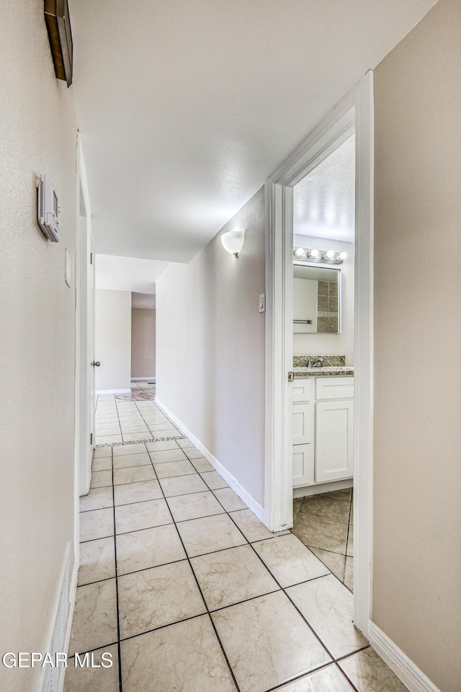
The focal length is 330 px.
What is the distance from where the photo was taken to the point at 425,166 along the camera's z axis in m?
1.01

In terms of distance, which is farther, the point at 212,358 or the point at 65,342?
the point at 212,358

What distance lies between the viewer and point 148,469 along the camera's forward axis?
2.88m

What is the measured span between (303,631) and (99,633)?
78 centimetres

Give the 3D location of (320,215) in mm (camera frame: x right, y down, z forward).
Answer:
(743, -1078, 2715)

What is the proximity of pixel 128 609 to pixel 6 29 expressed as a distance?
5.93 ft

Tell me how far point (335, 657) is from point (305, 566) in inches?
19.1

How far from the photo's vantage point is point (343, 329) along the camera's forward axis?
322 centimetres

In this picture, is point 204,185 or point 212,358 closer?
point 204,185

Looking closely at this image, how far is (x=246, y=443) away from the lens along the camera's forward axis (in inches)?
90.9

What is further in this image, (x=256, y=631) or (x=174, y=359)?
(x=174, y=359)

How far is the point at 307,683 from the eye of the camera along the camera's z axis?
1070mm

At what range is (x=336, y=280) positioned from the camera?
324 centimetres

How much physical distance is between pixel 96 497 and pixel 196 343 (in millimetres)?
1733

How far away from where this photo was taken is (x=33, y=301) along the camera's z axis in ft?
2.31

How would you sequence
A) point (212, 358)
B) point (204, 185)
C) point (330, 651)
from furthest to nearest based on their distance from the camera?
point (212, 358) → point (204, 185) → point (330, 651)

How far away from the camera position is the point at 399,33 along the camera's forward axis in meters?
1.06

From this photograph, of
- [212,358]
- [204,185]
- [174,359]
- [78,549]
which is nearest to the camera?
[78,549]

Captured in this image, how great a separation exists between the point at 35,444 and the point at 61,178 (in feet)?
2.78

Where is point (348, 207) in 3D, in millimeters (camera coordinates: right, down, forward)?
(909, -1071, 2529)

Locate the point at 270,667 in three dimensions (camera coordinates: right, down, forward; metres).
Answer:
(0.14, 1.10, 1.12)

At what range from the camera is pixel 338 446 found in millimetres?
2451

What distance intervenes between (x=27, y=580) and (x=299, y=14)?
163 cm
